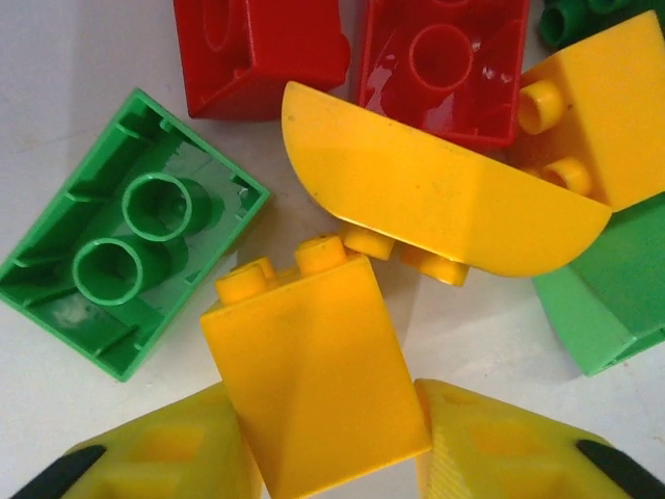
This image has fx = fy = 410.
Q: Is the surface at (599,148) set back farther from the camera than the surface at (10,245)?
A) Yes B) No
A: B
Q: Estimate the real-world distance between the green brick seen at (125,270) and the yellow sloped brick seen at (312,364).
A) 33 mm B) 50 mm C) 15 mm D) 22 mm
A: B
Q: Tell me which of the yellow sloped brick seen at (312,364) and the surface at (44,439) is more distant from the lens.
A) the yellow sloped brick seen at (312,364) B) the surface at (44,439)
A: B
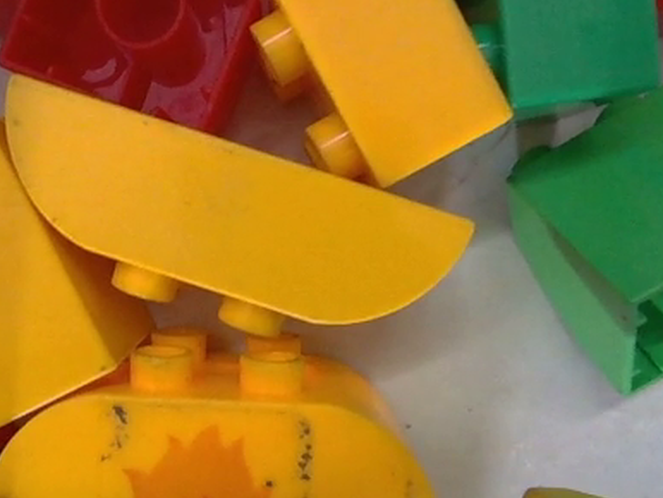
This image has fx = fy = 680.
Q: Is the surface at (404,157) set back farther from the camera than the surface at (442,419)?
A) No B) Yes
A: A
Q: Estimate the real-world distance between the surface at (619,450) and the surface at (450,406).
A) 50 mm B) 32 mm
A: B
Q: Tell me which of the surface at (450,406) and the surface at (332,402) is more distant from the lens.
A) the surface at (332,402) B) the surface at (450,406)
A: B
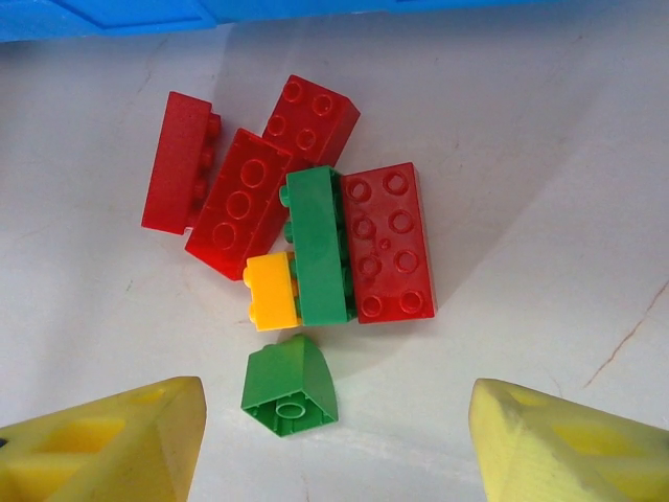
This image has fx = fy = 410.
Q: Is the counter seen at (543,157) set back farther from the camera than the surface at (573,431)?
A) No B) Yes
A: B
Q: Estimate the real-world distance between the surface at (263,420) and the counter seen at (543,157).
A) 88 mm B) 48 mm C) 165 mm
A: C
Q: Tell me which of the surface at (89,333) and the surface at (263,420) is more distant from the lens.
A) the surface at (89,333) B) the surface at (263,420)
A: A
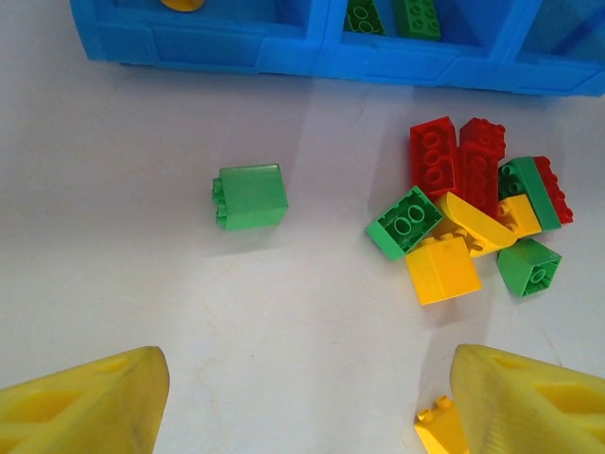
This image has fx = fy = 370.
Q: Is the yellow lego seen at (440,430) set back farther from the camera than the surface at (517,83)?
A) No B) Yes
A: A
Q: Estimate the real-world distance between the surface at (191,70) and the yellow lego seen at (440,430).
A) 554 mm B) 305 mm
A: B
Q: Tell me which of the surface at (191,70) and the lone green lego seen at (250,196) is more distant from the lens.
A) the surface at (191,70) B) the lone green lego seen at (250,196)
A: A
